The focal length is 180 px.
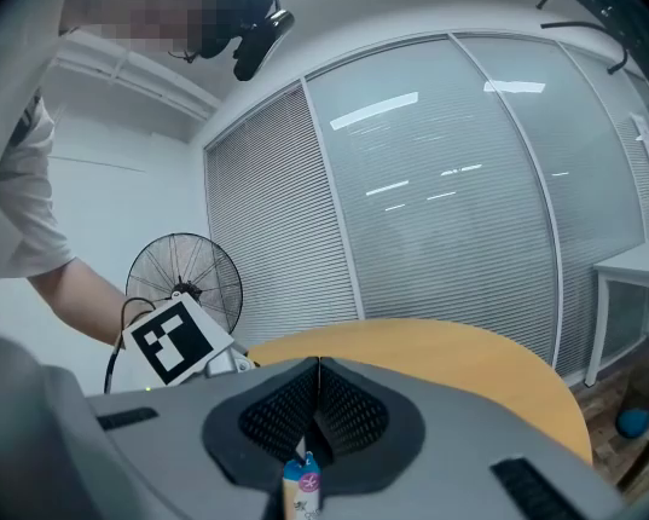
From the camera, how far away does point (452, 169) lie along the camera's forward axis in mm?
744

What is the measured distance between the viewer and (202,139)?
141.6cm

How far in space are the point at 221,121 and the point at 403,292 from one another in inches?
78.49

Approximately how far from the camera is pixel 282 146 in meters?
1.092

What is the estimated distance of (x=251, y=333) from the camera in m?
1.244

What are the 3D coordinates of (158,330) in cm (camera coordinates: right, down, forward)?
(-13.9, 5.7, 11.3)

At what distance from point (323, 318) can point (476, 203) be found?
1009 millimetres

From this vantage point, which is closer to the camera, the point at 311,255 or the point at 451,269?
the point at 451,269

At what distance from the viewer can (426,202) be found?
0.803 m

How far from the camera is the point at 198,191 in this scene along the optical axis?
1.414 m

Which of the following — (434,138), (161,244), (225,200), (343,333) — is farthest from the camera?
(225,200)

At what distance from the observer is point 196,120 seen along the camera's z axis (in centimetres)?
146.8

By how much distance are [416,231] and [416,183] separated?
0.241 meters

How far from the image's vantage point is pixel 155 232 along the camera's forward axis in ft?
3.643

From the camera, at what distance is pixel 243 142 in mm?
1223

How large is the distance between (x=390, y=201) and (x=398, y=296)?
0.478 meters

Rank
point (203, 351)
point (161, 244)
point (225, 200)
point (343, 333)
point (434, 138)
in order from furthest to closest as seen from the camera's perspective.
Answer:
point (225, 200) → point (161, 244) → point (434, 138) → point (343, 333) → point (203, 351)

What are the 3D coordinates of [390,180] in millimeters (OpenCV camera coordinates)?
(334, -402, 859)

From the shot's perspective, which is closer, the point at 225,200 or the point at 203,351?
the point at 203,351

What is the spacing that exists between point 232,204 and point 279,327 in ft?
3.145

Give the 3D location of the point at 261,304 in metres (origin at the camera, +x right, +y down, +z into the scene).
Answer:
(-0.434, 0.302, 1.192)

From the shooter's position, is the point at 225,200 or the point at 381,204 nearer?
the point at 381,204

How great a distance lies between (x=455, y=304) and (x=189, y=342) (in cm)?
99.3
